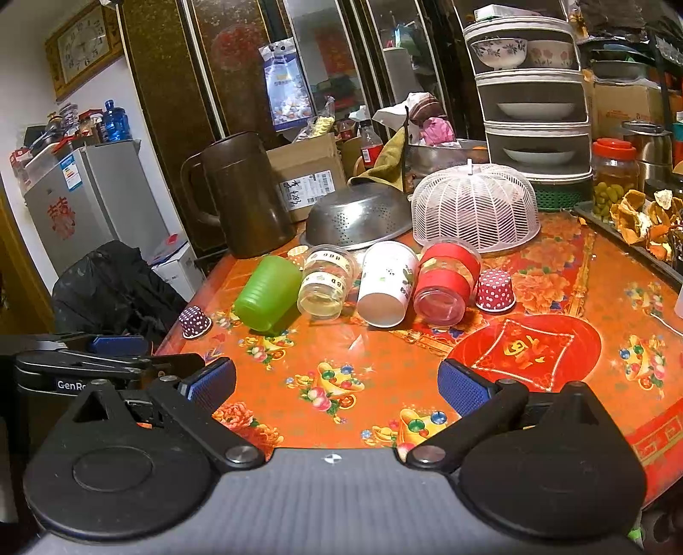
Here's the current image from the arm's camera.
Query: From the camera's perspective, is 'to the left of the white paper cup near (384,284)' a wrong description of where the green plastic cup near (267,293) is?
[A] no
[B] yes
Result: A
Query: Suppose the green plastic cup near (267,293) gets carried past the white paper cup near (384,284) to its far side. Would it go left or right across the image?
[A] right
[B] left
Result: A
